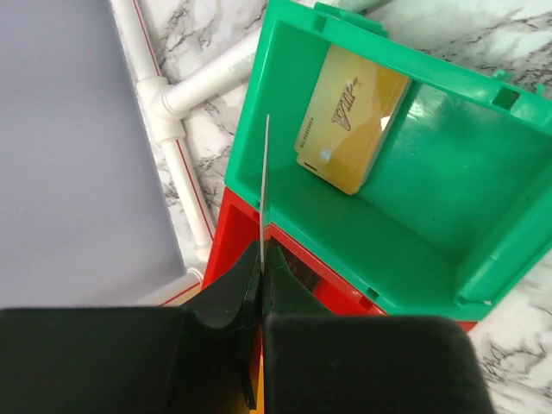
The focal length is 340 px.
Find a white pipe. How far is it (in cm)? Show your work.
Location: (166, 129)
Edges: (151, 133), (181, 123)
Size in pixels = √((181 - 151)² + (133 - 123)²) = 32 px
True size ≈ 3.4 cm
Depth = focal length × true size / size in pixels = 340 × 3.4 / 32 = 36.1 cm
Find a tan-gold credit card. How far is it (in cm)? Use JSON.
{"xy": [357, 95], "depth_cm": 22.0}
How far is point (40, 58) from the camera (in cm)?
38.9
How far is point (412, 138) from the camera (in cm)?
22.3
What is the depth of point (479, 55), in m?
0.189
